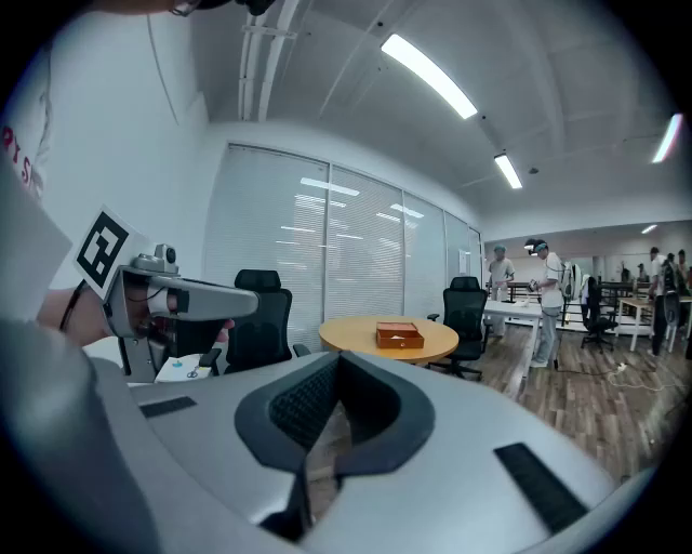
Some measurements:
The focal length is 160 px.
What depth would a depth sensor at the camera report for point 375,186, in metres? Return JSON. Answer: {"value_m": 1.96}
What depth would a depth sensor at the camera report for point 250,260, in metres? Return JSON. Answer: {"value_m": 1.30}
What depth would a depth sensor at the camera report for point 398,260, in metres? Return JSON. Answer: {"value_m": 2.08}
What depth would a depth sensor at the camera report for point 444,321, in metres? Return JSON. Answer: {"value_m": 1.79}
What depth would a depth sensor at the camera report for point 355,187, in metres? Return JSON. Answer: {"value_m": 1.81}
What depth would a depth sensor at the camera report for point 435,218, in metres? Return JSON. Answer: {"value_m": 2.54}
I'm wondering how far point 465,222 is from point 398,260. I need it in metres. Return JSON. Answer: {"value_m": 2.47}
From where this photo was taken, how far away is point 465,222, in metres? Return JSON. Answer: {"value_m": 3.13}
